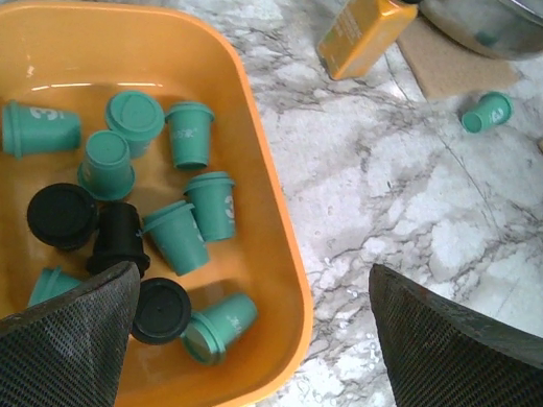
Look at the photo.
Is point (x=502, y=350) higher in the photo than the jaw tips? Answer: No
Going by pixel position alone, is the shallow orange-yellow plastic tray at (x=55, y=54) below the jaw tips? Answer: No
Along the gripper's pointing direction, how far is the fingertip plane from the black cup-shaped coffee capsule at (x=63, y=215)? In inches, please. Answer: 2.4 inches
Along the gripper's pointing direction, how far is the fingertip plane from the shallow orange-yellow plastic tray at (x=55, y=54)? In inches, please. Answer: 6.6 inches
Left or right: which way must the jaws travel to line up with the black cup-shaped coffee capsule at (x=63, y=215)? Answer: Left
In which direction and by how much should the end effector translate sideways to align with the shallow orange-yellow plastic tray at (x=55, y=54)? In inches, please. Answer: 4.9 inches to the left
